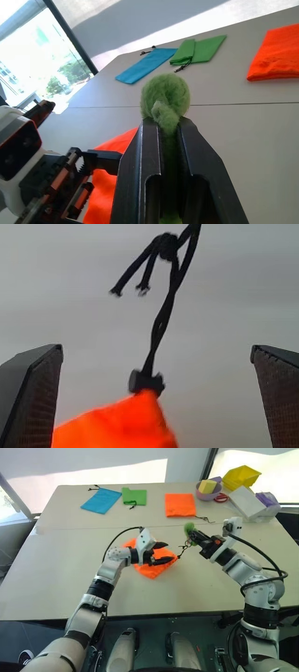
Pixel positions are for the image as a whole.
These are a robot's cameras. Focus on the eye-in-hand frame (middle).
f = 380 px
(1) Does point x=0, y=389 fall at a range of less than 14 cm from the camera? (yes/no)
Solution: Yes.
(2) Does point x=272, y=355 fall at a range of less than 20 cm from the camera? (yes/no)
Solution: Yes.
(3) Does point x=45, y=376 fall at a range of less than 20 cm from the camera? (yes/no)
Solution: Yes.
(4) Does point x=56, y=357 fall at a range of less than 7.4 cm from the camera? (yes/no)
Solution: No.
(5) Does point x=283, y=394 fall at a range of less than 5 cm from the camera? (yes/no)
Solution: No.
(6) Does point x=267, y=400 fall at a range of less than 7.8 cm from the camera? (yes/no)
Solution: No.
